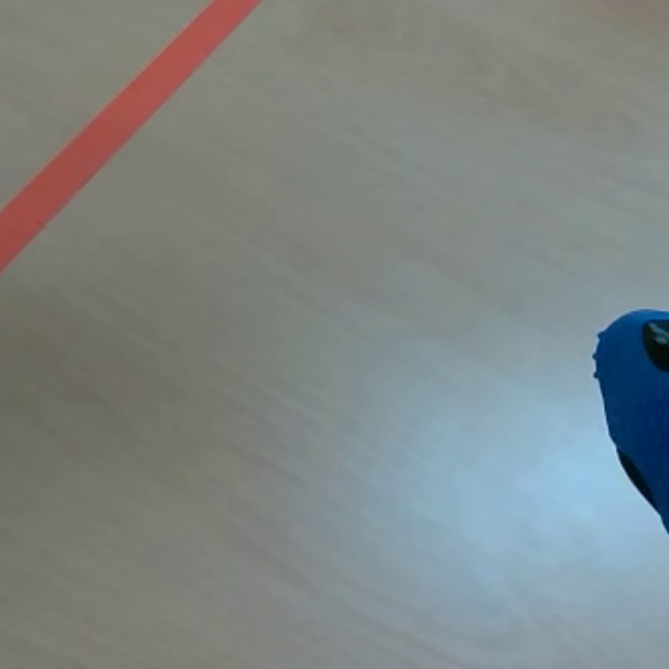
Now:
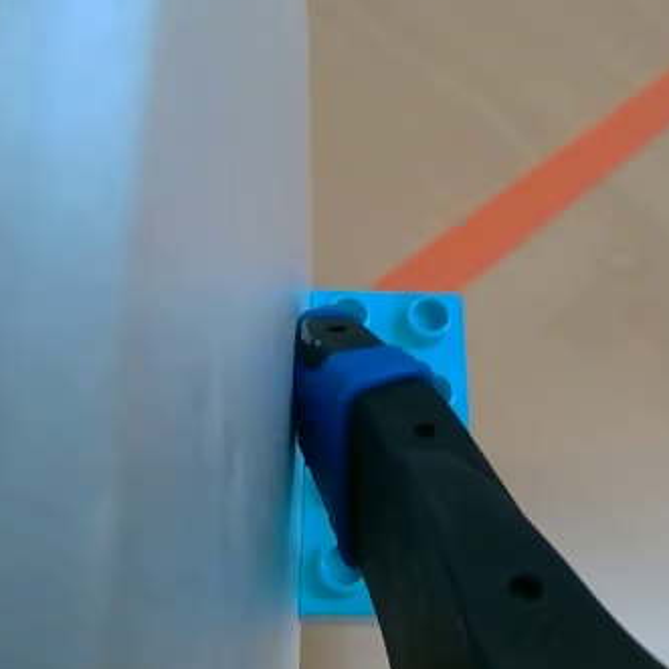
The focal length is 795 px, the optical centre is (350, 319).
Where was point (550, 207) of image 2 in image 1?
out of view
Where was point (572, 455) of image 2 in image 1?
[322, 113]
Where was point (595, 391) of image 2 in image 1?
[330, 75]
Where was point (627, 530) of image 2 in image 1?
[363, 146]
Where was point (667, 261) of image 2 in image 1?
out of view
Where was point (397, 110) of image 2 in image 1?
out of view
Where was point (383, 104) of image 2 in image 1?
out of view
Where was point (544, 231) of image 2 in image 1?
out of view
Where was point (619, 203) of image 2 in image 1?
out of view
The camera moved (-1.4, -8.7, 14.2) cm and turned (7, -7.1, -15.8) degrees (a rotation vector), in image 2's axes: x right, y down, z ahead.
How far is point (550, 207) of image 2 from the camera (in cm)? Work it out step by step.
Match in image 1: out of view, so can't triangulate
Estimated depth ≈ 29.6 cm
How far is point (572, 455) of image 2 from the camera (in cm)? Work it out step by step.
Match in image 1: (322, 113)
Lens distortion: small
Corrected for the turn = (322, 113) rotated by (-7, 7.1, 15.8) degrees = (462, 225)
Parallax in y = 225 - 455 = -230 px
Pixels from centre = 225 - 319 = -94 px
Depth = (focal length · move down - pixels from centre · move ahead) / parallax = (795 · (-8.7) - (-94) · 14.2) / (-230) = (-6916.5 - (-1334.8)) / (-230) = -5581.7 / (-230) = 24.3 cm
